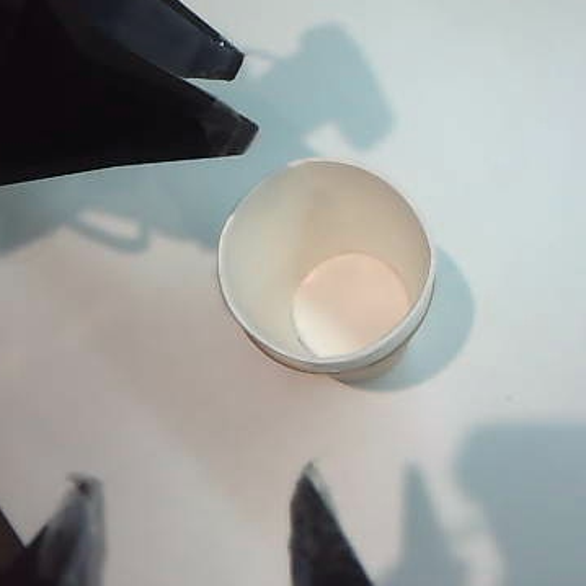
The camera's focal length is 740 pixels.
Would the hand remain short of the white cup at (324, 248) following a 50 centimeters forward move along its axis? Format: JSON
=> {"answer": false}
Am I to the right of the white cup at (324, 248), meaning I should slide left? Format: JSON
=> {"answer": false}
